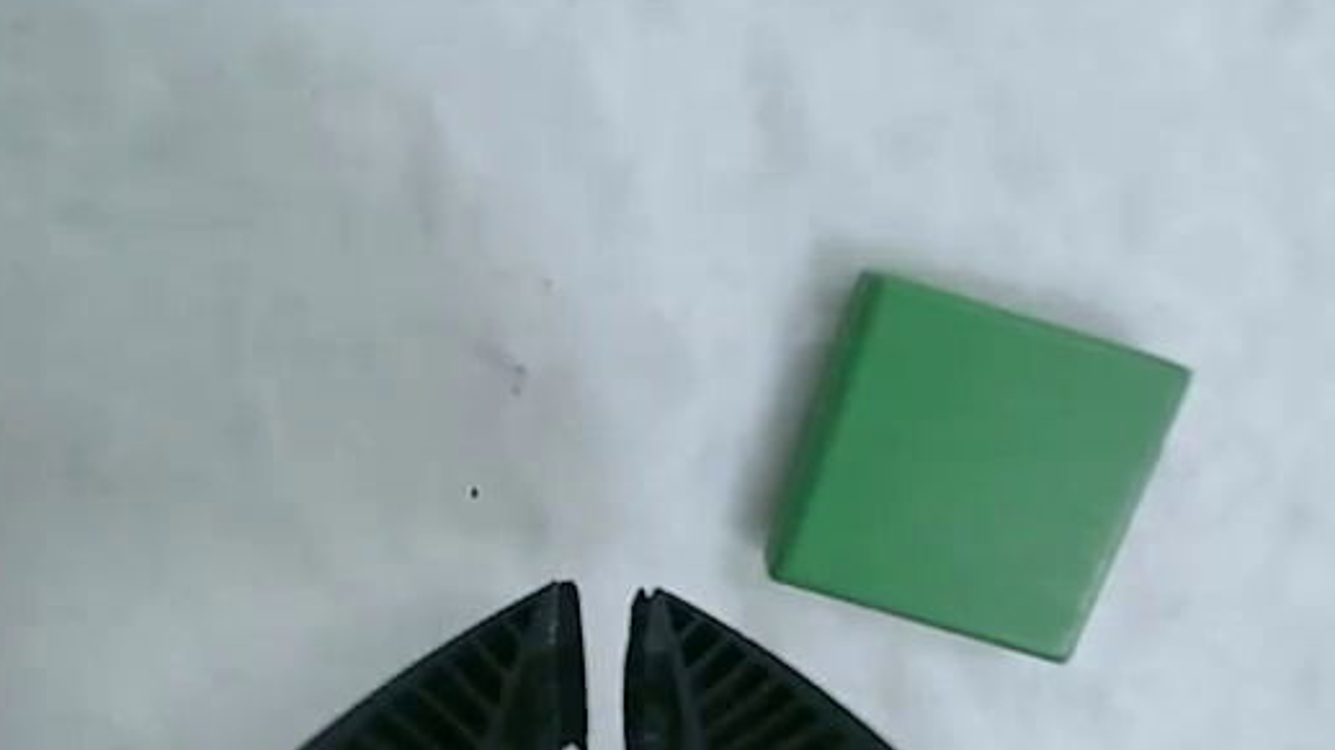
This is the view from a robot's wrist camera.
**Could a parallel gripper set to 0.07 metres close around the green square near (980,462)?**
Yes.

